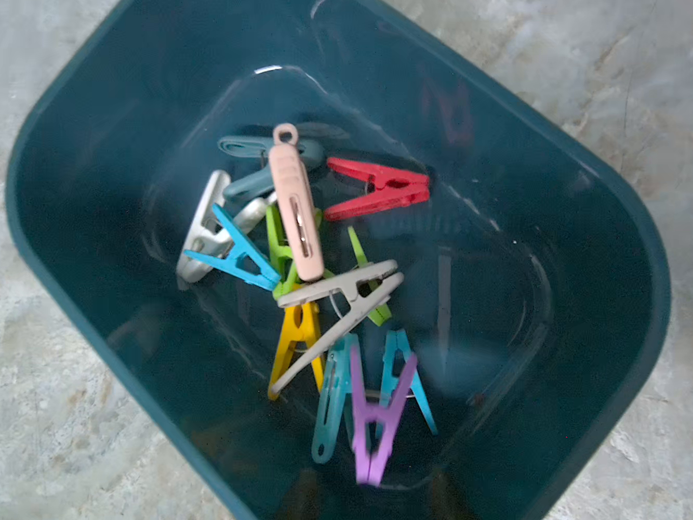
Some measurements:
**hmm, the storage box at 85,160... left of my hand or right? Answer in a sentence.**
In the photo, the storage box at 85,160 is found to the left of the gripper.

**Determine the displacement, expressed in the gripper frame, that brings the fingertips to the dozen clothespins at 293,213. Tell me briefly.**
You'd move 3 centimeters left, 4 centimeters up and 10 centimeters forward.

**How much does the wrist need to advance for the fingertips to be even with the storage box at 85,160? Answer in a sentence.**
Moving straight along its axis, the tool tip reaches the level of the storage box at 85,160 after 12 centimeters.

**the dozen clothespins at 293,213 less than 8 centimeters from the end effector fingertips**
Nope

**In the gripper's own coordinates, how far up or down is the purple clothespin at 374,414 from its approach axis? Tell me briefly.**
The gripper should go 3 centimeters down.

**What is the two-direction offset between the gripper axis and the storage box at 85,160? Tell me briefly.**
It's 14 centimeters left and 6 centimeters up.

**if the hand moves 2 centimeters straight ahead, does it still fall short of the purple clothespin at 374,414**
Yep

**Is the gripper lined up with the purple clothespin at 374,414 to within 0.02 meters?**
Nope

